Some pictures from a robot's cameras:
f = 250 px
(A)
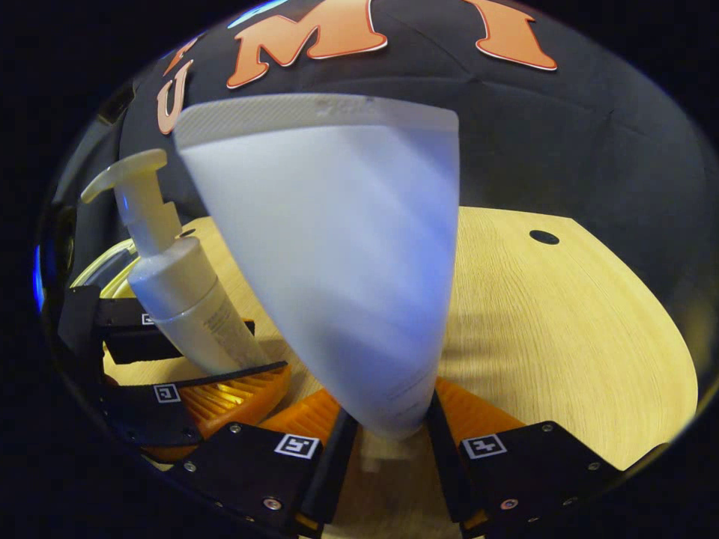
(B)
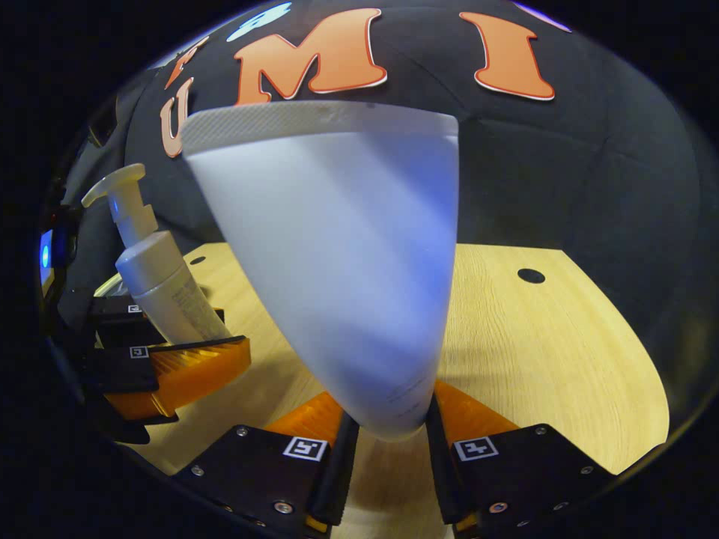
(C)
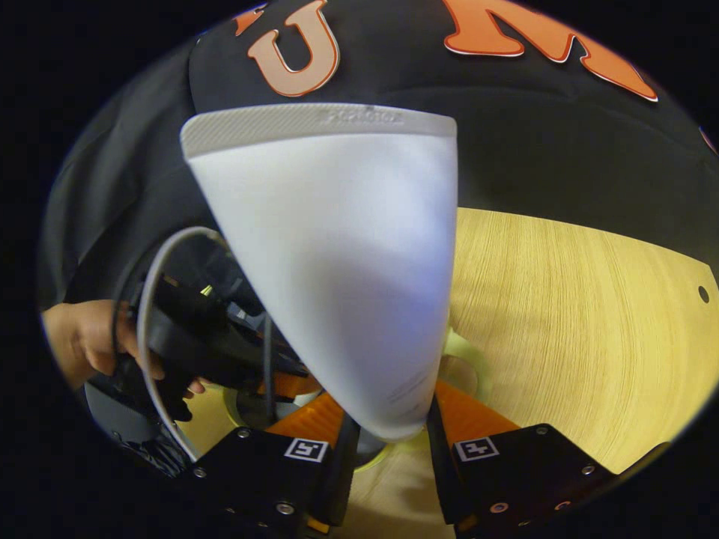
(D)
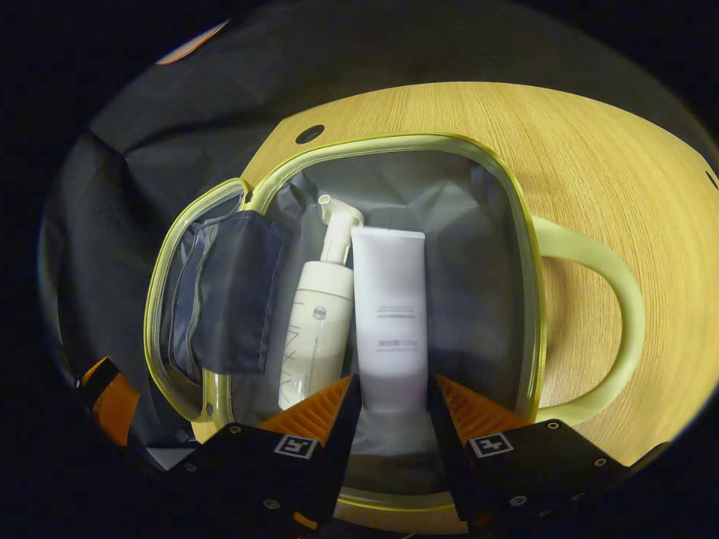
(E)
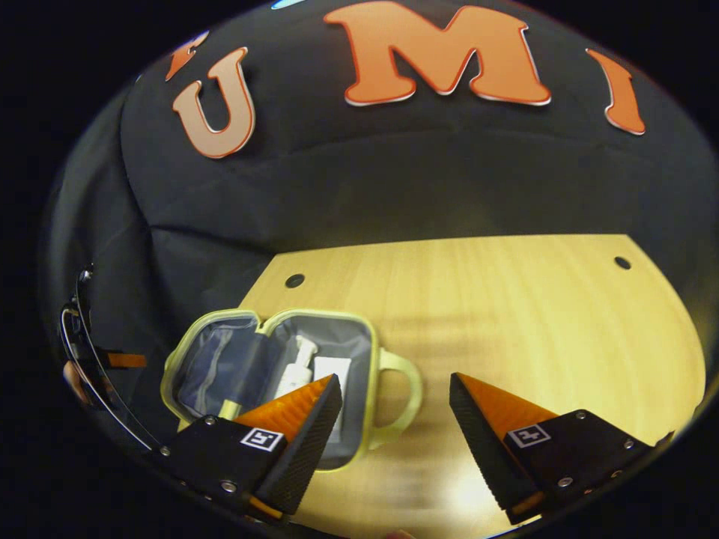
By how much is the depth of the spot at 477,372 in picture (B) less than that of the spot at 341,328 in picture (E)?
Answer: 178 mm
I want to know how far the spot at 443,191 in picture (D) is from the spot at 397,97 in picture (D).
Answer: ~257 mm
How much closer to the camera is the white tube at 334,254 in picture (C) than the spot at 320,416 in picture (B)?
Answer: 41 mm
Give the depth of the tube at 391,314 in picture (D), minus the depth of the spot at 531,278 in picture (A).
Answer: -92 mm
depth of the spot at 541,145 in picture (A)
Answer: ~284 mm
